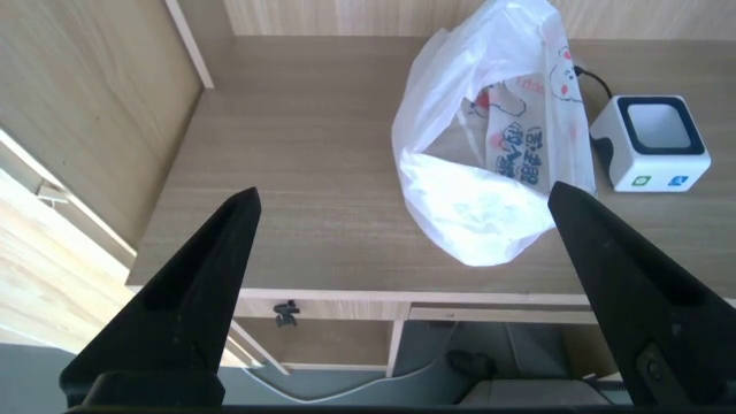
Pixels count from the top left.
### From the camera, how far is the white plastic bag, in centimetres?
Around 52.8 centimetres

